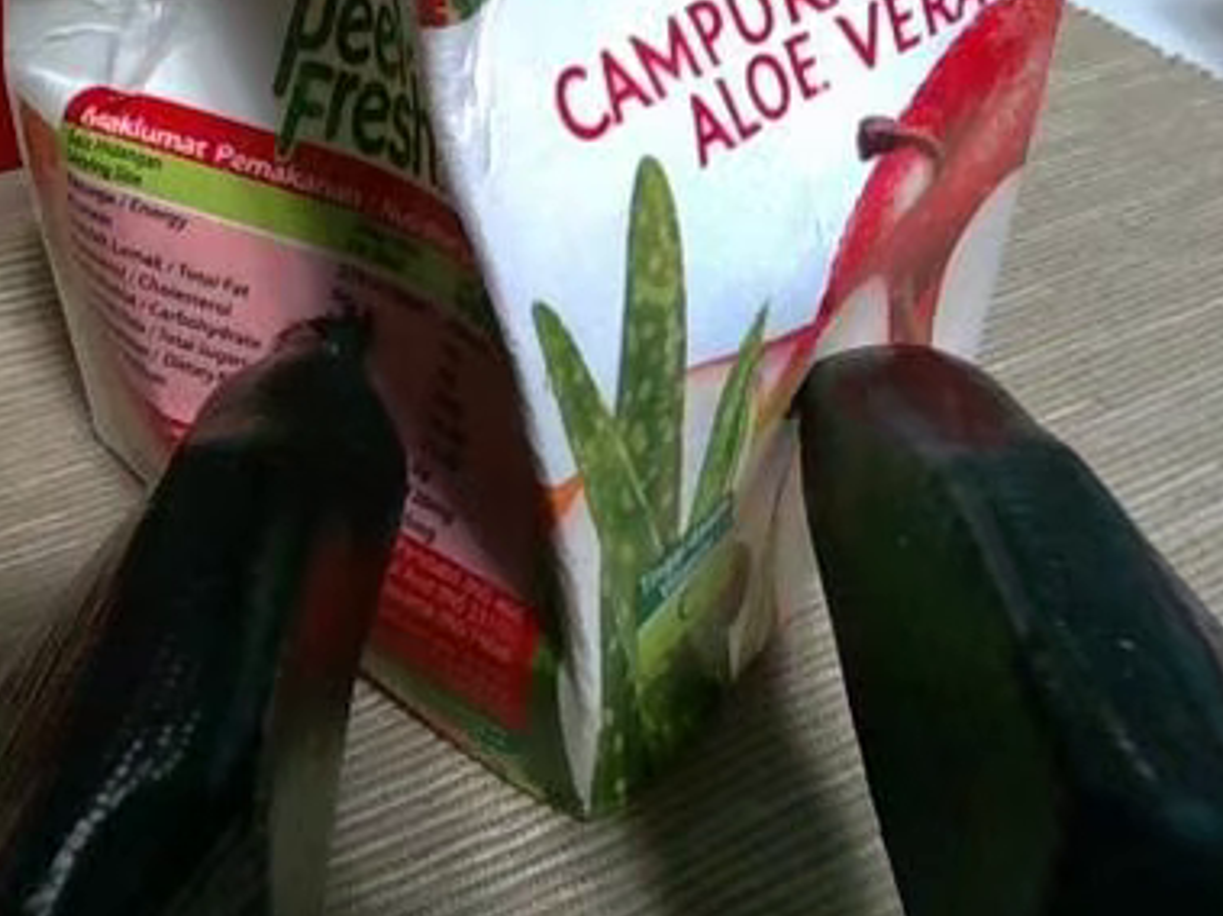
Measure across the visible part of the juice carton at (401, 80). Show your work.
Physical size ≈ 9.4 cm
Endpoints: (6, 6), (1011, 195)
Size in the image = √((1011 − 6)² + (195 − 6)²) = 1023 px
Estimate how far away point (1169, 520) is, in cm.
13.5
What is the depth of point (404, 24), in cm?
9.3
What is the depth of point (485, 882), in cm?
10.4
